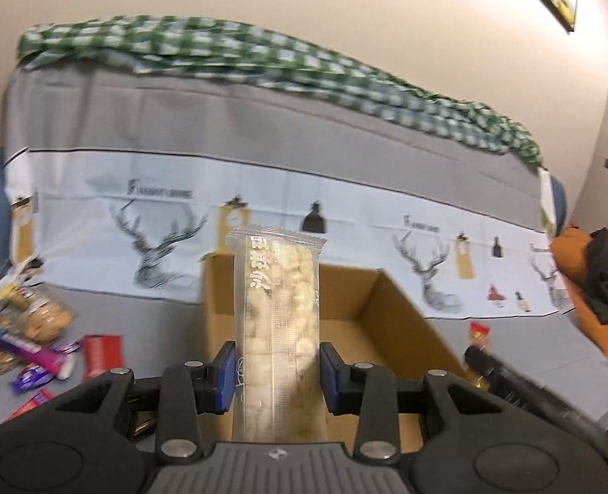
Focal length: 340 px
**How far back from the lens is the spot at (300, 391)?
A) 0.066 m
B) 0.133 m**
B) 0.133 m

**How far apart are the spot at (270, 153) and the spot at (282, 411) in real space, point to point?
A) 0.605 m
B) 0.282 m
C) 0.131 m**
A) 0.605 m

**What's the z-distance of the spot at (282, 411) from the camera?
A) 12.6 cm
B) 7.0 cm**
A) 12.6 cm

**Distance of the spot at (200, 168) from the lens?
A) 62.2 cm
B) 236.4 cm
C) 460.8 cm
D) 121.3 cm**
A) 62.2 cm

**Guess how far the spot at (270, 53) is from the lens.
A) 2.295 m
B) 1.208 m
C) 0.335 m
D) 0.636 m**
D) 0.636 m

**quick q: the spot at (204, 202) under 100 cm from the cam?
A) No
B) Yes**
B) Yes

